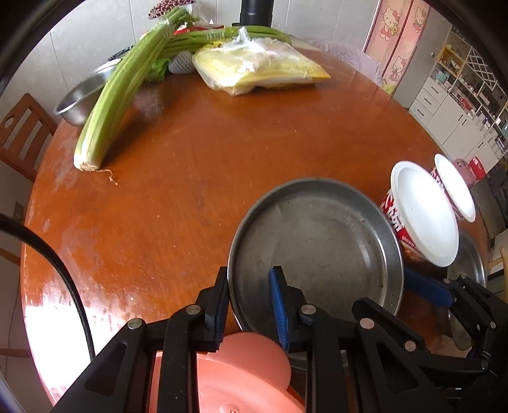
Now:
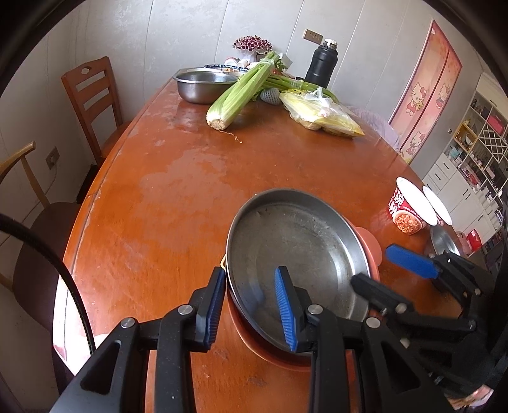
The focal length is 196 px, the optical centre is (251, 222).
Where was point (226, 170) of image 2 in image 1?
[97, 257]
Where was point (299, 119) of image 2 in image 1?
[216, 87]
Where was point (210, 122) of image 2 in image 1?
[80, 167]
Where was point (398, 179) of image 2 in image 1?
[398, 173]
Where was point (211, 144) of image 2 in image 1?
[85, 206]
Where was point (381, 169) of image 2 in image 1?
[365, 128]
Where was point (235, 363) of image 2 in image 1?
out of view
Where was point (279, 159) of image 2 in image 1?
[167, 196]
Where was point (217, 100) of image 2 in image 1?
[83, 128]
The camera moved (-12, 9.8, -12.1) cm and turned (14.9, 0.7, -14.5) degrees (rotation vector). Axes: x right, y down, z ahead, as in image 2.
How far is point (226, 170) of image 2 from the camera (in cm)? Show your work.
In image 1: (97, 257)
Lens distortion: too large to triangulate
Depth by eye ≈ 24.9 cm
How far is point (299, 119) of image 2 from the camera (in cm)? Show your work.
In image 1: (216, 87)
Lens distortion: too large to triangulate
Depth by eye ≈ 39.9 cm
